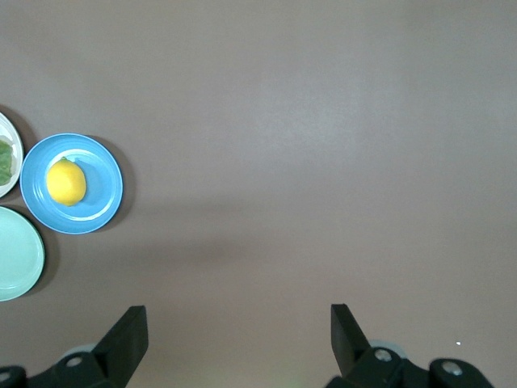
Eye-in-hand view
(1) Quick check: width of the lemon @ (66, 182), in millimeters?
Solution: Close to 67 mm.
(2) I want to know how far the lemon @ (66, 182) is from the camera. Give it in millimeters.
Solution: The camera is 566 mm from the lemon @ (66, 182).
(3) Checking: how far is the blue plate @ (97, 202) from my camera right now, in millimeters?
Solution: It's 627 mm away.
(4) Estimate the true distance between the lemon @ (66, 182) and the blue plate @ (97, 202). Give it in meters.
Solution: About 0.076 m.
